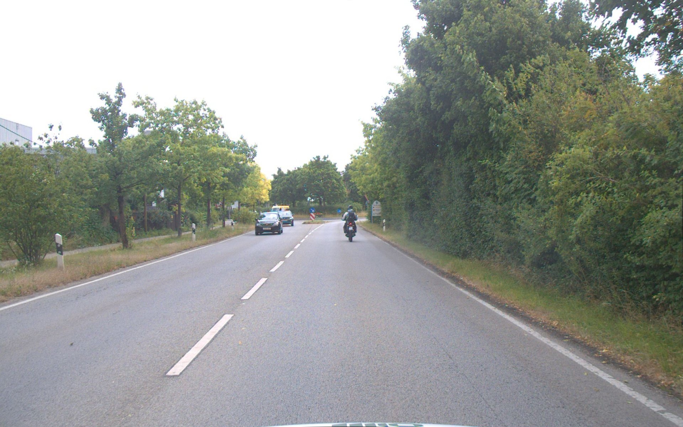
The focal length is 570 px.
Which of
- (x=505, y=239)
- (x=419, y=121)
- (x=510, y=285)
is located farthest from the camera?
(x=419, y=121)

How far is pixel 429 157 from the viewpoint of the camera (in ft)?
74.7

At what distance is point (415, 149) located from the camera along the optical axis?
2260cm

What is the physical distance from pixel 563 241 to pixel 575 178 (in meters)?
0.91

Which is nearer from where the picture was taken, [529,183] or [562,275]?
[562,275]

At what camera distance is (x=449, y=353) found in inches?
249

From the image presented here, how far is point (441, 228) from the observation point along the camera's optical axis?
19240 mm

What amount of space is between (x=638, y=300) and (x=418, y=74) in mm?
9932

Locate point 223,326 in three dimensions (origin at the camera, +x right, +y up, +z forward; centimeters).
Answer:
(-161, -144, 749)

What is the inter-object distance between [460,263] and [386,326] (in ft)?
25.8

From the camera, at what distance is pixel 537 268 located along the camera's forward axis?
11923 mm

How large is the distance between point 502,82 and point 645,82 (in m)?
5.56

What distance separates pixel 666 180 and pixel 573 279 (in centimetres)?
346

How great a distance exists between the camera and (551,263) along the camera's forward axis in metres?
11.6

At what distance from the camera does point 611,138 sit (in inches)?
340

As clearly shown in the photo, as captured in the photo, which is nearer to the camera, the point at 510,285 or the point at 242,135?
the point at 510,285

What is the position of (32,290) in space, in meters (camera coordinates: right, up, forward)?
(-6.18, -1.52, 11.29)

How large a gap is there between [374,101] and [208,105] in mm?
14291

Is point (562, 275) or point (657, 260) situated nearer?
point (657, 260)

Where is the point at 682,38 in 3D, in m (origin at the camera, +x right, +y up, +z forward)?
(3.65, 1.78, 6.24)

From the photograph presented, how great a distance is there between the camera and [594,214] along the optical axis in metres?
7.70

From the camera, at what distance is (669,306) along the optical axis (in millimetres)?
7686

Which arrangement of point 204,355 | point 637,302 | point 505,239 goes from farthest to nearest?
point 505,239 > point 637,302 > point 204,355
